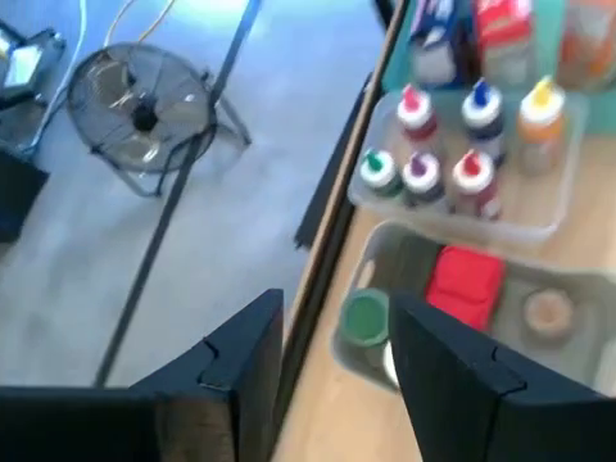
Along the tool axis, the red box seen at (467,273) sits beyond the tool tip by 19.6 centimeters.
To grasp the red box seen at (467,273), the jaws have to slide right.
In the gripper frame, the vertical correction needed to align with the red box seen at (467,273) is 8.3 centimeters down.
